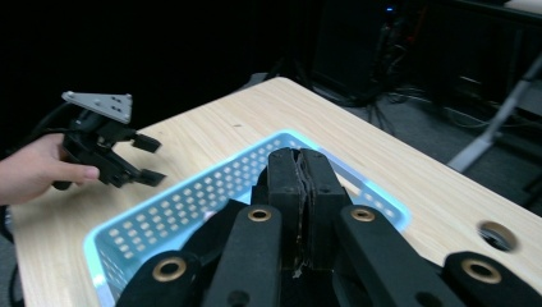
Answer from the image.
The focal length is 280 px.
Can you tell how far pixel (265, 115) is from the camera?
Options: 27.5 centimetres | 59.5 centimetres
59.5 centimetres
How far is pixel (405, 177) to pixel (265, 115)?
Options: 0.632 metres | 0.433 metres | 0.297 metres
0.297 metres
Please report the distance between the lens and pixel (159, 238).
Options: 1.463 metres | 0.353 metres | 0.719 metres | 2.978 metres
0.353 metres
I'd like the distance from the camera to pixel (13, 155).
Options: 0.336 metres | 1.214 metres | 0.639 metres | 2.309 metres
0.336 metres
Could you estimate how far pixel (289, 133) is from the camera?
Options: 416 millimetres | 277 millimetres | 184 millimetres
416 millimetres
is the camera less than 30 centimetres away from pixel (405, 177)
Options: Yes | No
No
